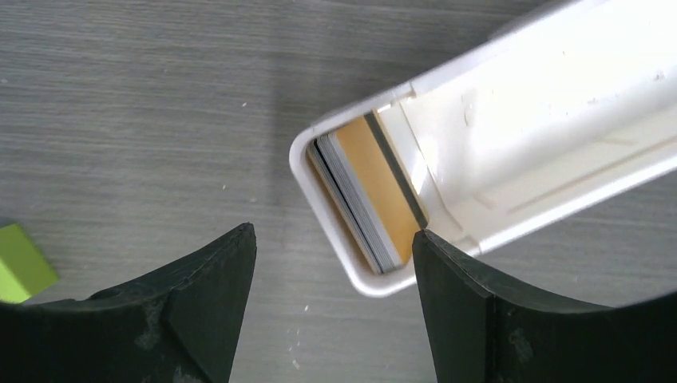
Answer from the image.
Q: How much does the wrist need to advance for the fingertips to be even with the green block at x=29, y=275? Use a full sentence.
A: In the pointing direction, the distance still to close between the jaws and the green block at x=29, y=275 is 2.3 centimeters.
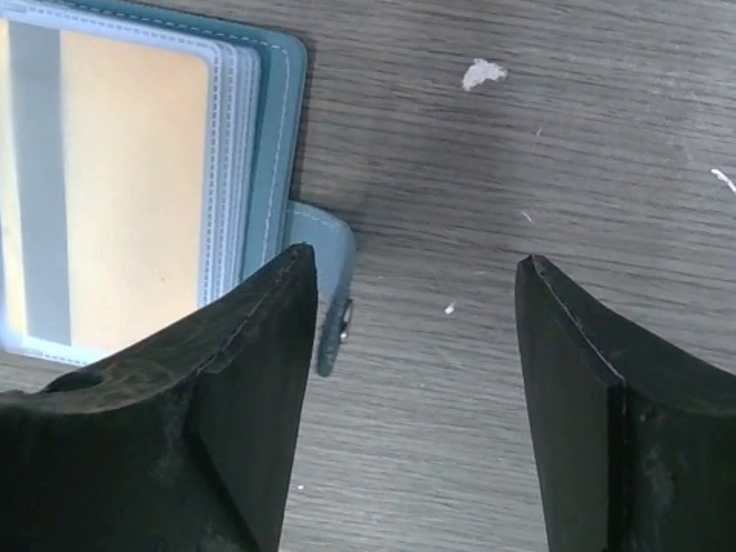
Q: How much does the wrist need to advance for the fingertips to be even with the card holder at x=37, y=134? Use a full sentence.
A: In the pointing direction, the distance still to close between the jaws and the card holder at x=37, y=134 is 2.9 centimeters.
